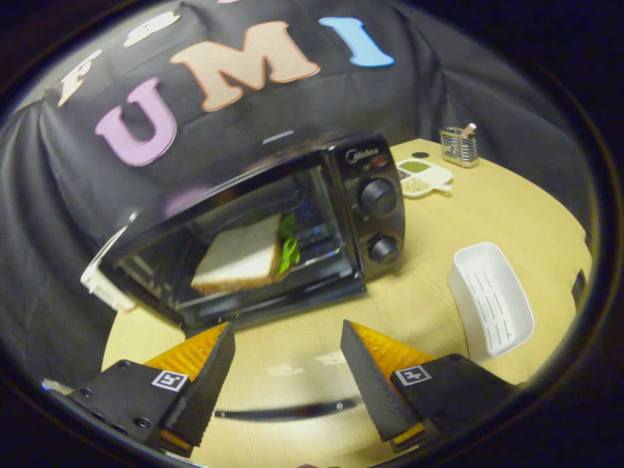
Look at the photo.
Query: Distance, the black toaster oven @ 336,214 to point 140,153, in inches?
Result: 26.6 inches
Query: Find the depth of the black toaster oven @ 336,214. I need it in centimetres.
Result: 19.0 centimetres
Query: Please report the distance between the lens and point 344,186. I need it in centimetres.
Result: 16.6 centimetres
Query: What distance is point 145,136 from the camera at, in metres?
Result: 0.434 metres
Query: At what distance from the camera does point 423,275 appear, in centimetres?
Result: 23.6 centimetres
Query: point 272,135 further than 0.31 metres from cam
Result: Yep
